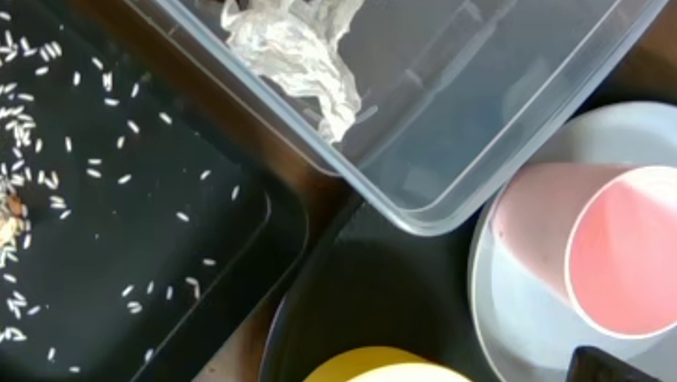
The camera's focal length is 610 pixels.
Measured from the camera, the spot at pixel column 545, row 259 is 312 millimetres away.
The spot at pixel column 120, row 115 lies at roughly 283 millimetres from the camera.
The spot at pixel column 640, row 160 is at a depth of 377 millimetres.
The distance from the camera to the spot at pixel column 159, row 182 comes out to 295 millimetres.
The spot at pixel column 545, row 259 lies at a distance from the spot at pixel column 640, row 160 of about 113 millimetres.
